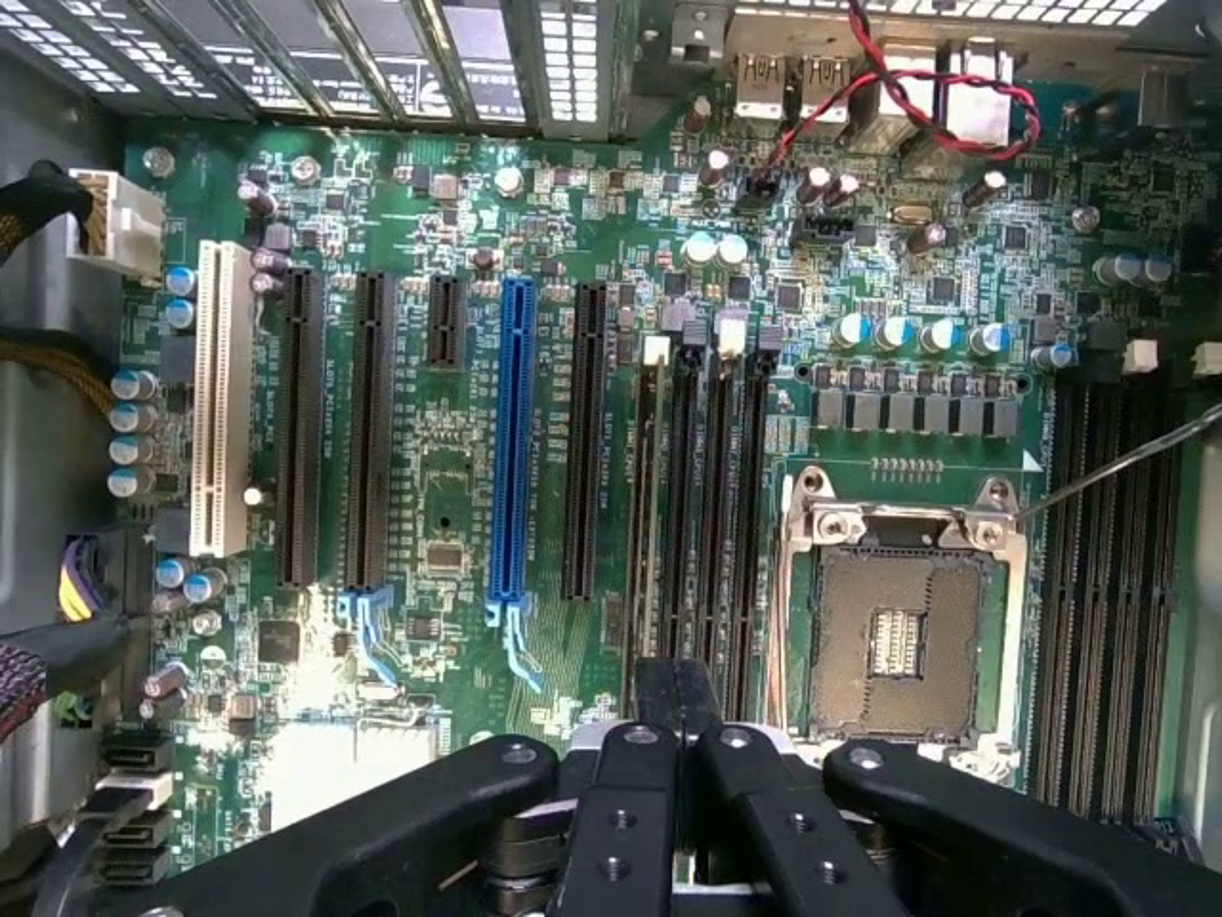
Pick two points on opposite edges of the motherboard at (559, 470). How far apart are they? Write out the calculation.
Physical span: about 27.2 cm
Opposite edges: (125, 498), (1057, 439)
Span in the image = sqrt((1057 - 125)^2 + (498 - 439)^2) = 934 px
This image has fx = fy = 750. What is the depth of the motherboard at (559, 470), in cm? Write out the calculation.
Depth = focal length * physical span / span in the image = 750 * 27.2 / 934 = 21.8 cm
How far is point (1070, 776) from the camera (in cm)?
22.5
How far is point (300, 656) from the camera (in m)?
0.217
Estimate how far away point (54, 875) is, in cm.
18.5
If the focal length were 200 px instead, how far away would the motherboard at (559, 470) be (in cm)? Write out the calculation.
Depth = focal length * physical span / span in the image = 200 * 27.2 / 934 = 5.8 cm
